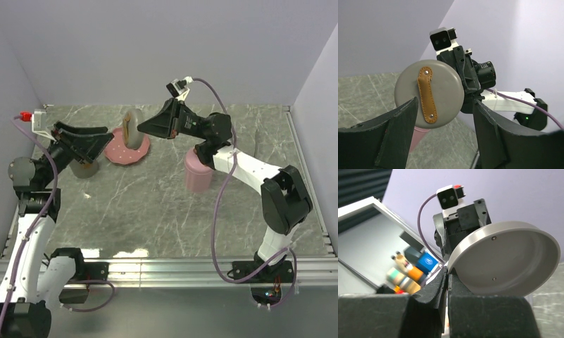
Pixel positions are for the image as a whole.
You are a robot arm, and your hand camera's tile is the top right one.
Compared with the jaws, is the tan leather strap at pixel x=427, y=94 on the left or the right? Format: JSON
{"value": "left"}
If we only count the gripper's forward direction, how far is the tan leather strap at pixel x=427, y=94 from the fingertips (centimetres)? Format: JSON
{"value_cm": 3.2}
